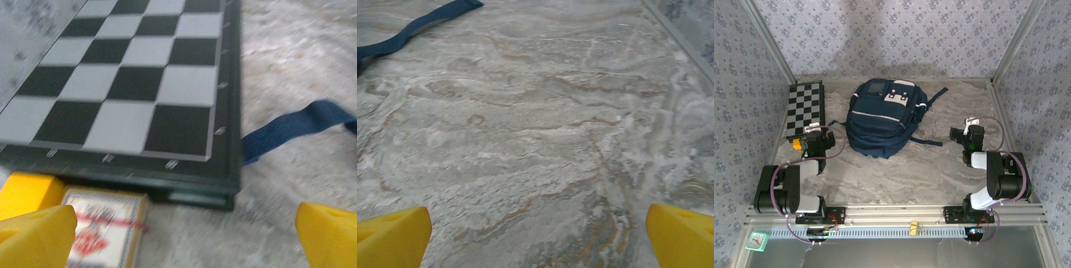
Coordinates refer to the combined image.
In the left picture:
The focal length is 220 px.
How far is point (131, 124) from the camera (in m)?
0.148
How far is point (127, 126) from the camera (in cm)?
14.7
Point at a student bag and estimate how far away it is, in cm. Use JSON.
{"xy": [295, 128], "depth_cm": 14.1}
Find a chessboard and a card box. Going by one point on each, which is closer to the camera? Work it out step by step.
Chessboard: pixel (134, 83), depth ~ 16.9 cm
Card box: pixel (105, 228), depth ~ 13.3 cm
Depths: 13.3 < 16.9
Answer: card box
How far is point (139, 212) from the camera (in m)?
0.138
